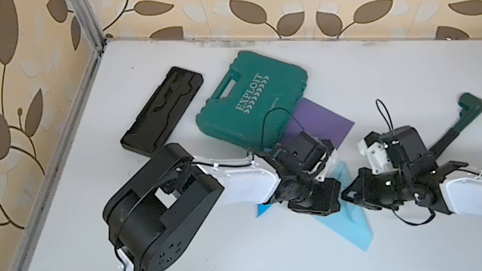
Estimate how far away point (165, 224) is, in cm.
49.8
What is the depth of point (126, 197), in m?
0.52
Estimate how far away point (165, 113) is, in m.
1.06
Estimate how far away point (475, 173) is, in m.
0.63
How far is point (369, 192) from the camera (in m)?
0.81
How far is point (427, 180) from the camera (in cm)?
68.7
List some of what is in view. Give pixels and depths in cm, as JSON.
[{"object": "black foam tool tray", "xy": [154, 126], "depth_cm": 103.7}, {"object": "green plastic tool case", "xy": [254, 104], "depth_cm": 103.0}]
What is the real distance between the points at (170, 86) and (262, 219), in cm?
41.0
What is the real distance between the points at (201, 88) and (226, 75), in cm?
7.4
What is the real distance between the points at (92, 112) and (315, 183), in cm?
61.1
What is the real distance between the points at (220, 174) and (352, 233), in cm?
42.3
